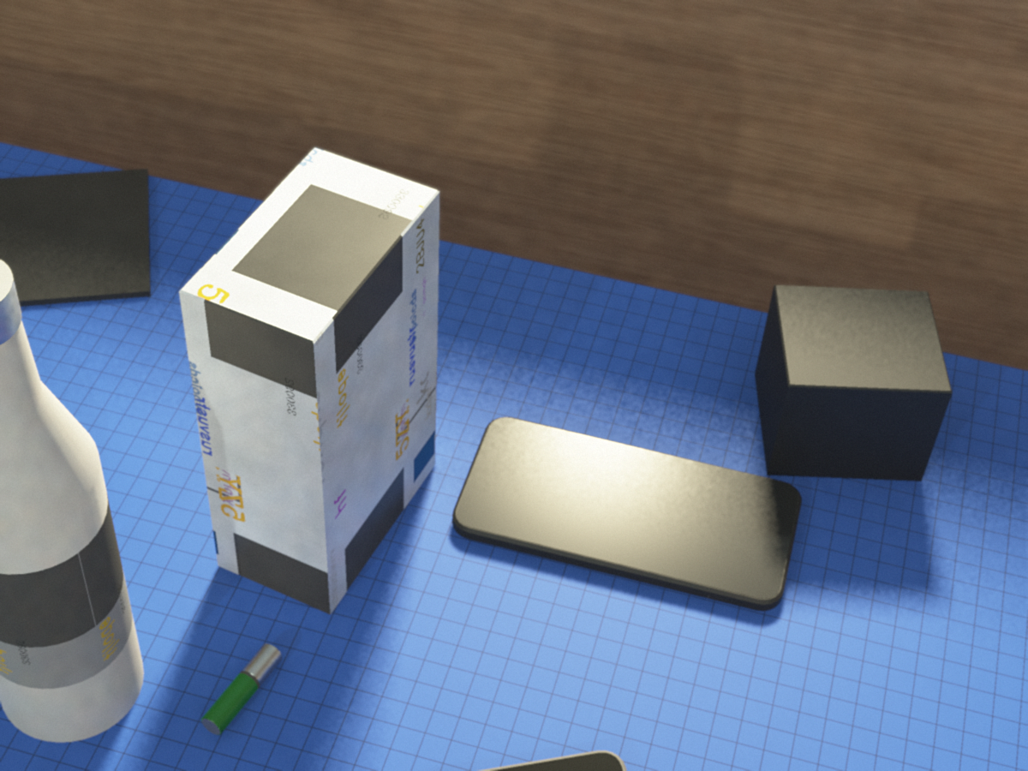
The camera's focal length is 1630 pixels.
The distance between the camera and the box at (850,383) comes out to 75.1cm.
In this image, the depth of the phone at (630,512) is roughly 76.5cm.
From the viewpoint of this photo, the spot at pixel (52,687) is 64.7cm away.
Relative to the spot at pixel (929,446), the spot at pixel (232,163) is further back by 38.0cm.
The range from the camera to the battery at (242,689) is 68.6cm.
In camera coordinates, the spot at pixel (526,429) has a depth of 79.8cm.
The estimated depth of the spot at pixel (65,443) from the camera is 58.0cm.
